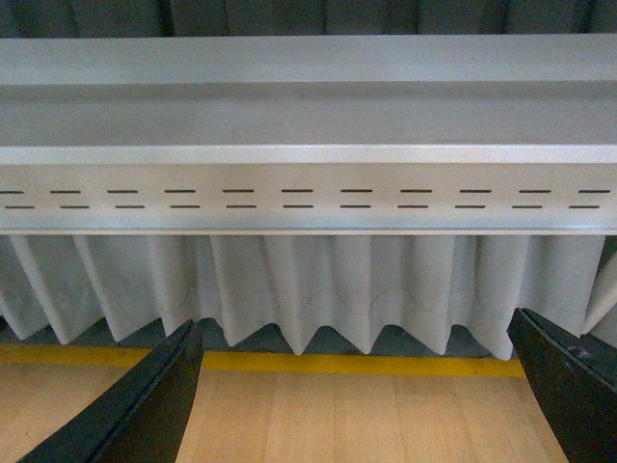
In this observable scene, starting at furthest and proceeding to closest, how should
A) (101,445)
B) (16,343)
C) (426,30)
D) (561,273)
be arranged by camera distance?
(16,343) → (561,273) → (426,30) → (101,445)

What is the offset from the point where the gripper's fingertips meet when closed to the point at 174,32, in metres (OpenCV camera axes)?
(-0.212, -0.333, 0.479)

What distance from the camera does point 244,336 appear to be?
2.514ft

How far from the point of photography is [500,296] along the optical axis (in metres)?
0.737

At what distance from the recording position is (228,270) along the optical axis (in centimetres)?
74.0

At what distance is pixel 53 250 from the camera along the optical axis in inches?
30.71

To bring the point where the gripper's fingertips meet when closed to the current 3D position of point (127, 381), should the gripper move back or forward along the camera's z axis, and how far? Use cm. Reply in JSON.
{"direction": "back", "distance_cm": 2.5}

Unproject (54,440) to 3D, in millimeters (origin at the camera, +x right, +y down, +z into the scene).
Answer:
(-42, 34, 63)

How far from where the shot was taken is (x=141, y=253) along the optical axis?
767mm

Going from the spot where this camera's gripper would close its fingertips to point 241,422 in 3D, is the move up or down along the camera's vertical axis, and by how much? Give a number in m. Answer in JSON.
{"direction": "down", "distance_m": 0.323}

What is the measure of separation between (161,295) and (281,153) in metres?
0.505

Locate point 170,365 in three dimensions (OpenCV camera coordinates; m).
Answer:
(-0.029, 0.027, 0.081)

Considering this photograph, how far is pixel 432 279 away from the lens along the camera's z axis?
73.8 centimetres

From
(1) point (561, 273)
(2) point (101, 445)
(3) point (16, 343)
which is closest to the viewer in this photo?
(2) point (101, 445)

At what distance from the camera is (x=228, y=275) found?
2.451 ft

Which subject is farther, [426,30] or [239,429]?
[239,429]

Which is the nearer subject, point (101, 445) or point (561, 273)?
point (101, 445)

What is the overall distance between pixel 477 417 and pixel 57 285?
88.4 centimetres

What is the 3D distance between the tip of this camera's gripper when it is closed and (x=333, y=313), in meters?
0.712

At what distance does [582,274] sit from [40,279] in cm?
104.0

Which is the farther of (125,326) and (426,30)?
(125,326)

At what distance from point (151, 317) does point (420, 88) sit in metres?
0.659

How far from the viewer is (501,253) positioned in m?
0.701

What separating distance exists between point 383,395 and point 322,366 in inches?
5.11

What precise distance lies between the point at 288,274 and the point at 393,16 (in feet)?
1.530

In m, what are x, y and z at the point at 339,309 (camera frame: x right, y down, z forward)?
(0.064, 0.152, 0.801)

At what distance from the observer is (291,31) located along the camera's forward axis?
57.6cm
